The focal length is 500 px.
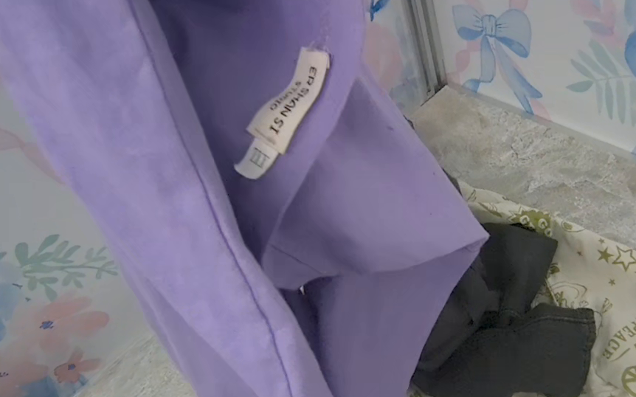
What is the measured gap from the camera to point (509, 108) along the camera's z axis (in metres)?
0.723

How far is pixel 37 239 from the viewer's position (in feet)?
2.039

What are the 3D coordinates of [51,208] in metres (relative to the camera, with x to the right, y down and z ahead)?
(-0.273, 0.016, 0.619)

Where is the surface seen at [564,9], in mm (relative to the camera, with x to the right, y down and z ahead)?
(296, -214, 574)

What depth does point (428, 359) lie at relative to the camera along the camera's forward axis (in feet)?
1.277

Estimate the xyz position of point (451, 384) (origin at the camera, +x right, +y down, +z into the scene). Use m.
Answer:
(0.108, 0.144, 0.384)

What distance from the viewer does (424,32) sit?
31.05 inches

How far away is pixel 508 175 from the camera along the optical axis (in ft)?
2.025

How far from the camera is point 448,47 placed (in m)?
0.793

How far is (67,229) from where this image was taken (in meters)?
0.633

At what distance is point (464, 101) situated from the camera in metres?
0.756

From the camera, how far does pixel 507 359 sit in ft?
1.214
